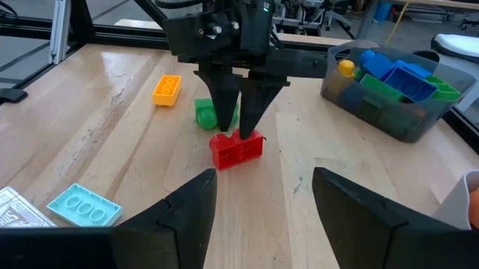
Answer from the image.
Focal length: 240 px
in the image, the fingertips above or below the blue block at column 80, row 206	Above
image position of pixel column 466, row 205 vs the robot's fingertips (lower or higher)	Lower
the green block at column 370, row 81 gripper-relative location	Right by 0.194 m; up by 0.003 m; forward by 0.292 m
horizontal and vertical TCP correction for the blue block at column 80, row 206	Left by 0.168 m; down by 0.092 m
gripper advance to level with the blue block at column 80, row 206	0.100 m
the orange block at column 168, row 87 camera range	0.397 m
